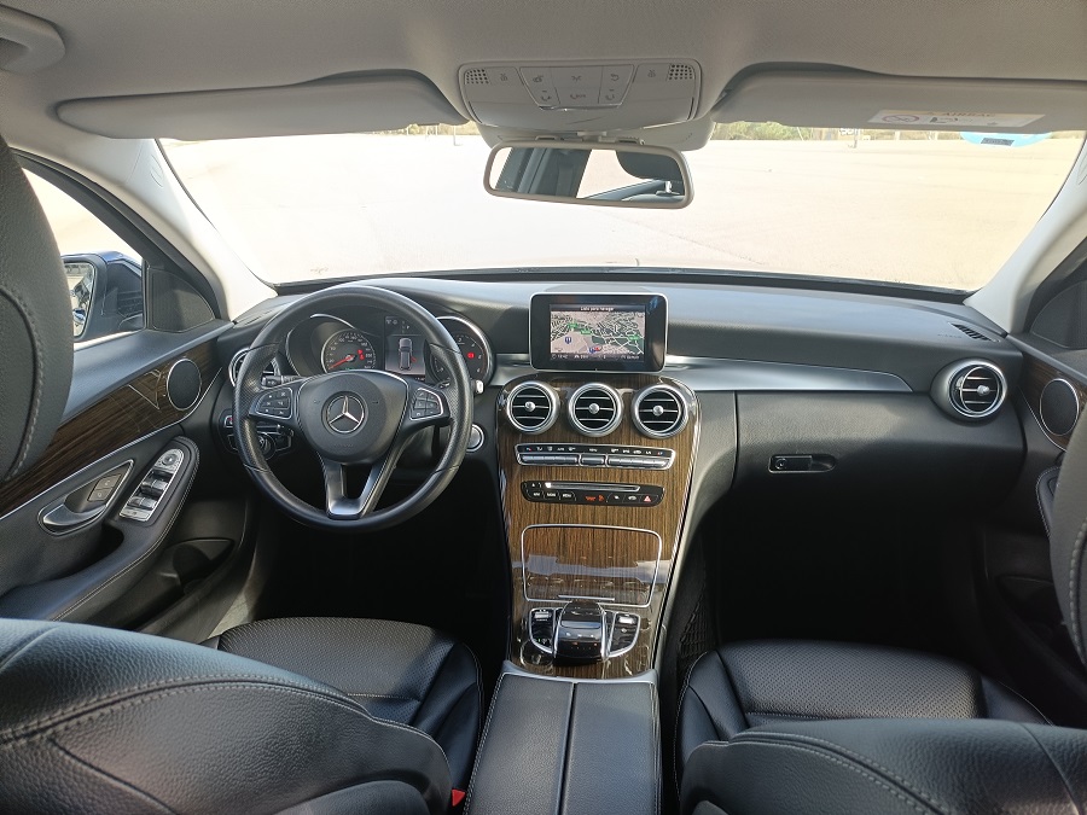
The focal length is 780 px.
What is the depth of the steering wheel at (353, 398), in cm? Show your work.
Edges: (353, 285), (353, 530)
True size ≈ 37.8 cm
Size in pixels = 530 − 285 = 245 px
Distance = focal length × true size ÷ size in pixels = 780 × 37.8 ÷ 245 = 120.3 cm
